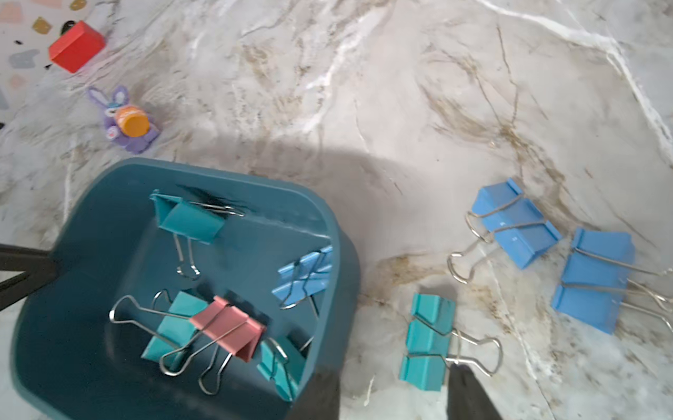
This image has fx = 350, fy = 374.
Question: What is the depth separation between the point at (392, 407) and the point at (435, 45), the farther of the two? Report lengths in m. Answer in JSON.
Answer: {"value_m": 0.066}

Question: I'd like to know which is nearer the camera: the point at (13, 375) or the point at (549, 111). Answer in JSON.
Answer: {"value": "point at (549, 111)"}

